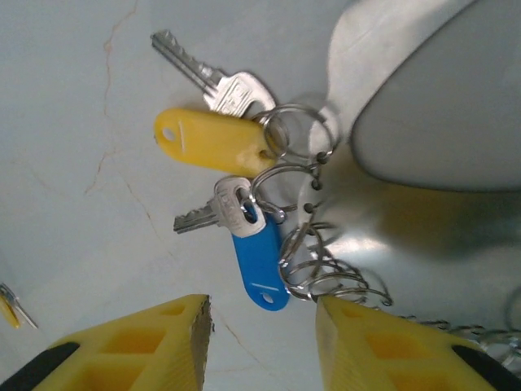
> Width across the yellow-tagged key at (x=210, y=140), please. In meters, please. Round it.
0.02 meters
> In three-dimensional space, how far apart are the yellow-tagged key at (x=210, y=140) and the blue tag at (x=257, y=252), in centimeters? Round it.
5 centimeters
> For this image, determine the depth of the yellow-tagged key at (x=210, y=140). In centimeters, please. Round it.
11 centimeters
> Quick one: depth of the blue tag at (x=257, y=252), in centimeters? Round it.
13 centimeters
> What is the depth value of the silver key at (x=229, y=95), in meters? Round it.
0.11 meters
